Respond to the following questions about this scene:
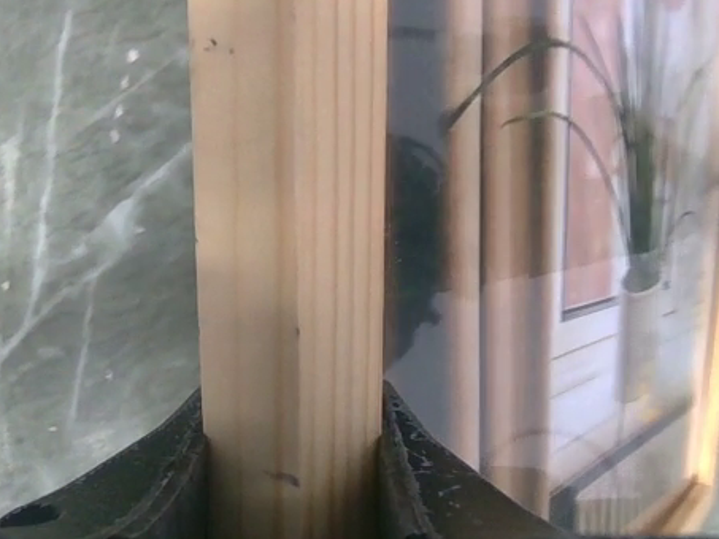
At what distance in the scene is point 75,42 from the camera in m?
0.241

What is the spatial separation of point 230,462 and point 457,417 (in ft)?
0.364

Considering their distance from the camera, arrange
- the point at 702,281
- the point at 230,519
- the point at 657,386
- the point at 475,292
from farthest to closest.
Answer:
1. the point at 702,281
2. the point at 657,386
3. the point at 475,292
4. the point at 230,519

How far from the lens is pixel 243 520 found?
0.333 ft

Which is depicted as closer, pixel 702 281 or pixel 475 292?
pixel 475 292

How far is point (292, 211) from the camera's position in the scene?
3.84 inches

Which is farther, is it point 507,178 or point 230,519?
point 507,178

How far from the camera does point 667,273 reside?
308mm

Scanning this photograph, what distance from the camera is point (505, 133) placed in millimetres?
214

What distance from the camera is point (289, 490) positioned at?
4.00 inches

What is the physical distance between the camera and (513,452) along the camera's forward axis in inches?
8.66

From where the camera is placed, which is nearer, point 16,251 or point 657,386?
point 16,251

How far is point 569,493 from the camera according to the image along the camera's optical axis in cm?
24.6

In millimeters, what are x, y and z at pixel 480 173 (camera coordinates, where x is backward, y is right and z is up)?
(-205, 35, 28)

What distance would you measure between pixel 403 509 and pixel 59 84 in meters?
0.216

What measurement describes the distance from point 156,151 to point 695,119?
0.242m

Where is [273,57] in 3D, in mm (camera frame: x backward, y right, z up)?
(-96, -12, 29)

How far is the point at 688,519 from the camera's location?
324 mm

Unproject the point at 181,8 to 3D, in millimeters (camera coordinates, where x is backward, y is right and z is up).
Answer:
(-253, -65, 95)

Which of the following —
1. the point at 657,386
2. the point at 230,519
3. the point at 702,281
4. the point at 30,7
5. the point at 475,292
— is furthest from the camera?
the point at 702,281

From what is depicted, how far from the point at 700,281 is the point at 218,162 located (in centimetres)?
30.1
